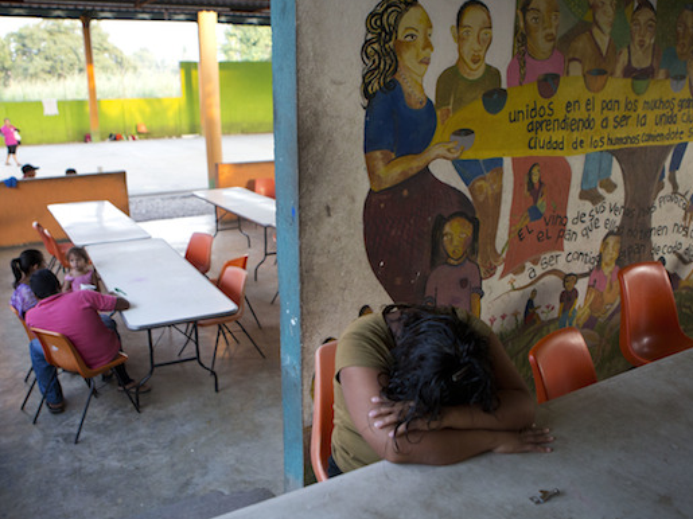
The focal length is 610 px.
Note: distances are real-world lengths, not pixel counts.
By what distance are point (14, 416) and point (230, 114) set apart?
21.3 m

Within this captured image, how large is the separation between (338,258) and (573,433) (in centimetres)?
139

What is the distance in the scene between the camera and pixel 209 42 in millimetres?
11499

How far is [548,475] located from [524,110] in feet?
7.42

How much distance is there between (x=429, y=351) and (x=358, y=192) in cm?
128

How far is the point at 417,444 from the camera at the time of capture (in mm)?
1804

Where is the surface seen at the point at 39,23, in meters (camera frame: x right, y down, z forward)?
(-15.02, -11.55, 29.88)

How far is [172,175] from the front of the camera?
15147mm

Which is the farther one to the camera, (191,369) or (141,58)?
(141,58)

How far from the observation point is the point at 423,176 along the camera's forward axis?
3158 millimetres

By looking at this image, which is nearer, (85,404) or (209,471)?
(209,471)

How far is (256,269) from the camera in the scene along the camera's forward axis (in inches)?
303

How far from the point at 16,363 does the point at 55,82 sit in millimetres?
29135

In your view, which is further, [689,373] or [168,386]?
[168,386]

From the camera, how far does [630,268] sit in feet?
12.1

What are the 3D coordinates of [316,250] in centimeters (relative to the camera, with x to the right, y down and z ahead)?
(-14, -4, 293)

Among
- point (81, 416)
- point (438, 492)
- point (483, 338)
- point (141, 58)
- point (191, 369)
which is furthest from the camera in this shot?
point (141, 58)

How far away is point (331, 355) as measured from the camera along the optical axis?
2.56 metres

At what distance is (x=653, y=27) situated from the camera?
400 centimetres

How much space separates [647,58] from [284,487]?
3.60 meters

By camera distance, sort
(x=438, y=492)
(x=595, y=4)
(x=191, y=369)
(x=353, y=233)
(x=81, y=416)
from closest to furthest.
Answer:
(x=438, y=492) → (x=353, y=233) → (x=595, y=4) → (x=81, y=416) → (x=191, y=369)

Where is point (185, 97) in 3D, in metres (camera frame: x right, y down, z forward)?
(-6.44, -6.46, 24.33)

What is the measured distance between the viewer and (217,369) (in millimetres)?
5308
